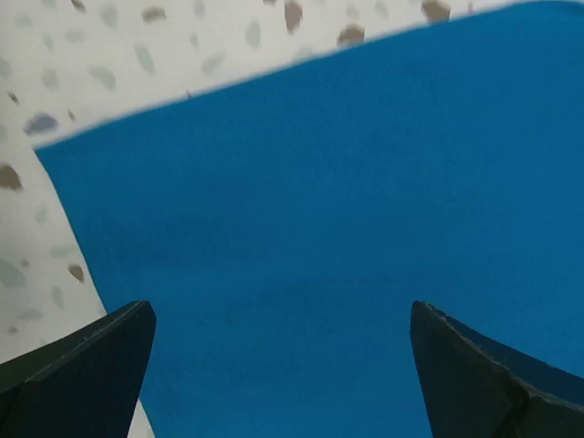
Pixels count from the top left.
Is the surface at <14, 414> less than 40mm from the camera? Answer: No.
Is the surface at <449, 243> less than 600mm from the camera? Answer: Yes.
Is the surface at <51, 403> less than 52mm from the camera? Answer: No.
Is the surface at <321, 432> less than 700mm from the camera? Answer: Yes.
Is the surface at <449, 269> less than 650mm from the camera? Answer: Yes.
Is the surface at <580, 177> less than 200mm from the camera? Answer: No.
